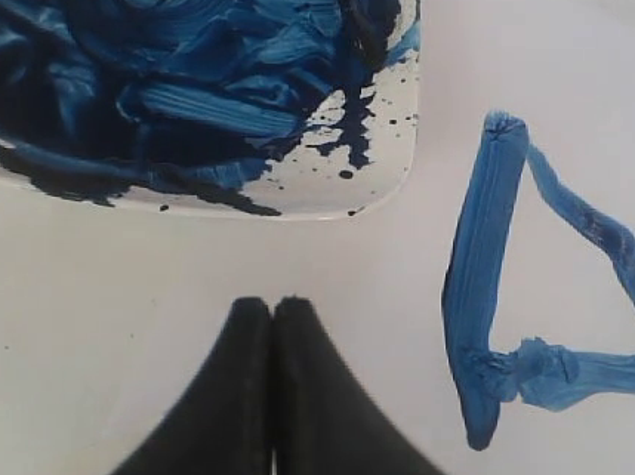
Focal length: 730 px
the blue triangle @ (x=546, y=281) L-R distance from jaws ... 11 centimetres right.
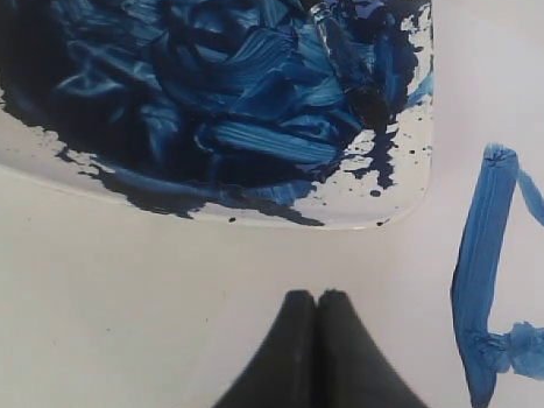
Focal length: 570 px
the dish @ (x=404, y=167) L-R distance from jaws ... 5 centimetres right.
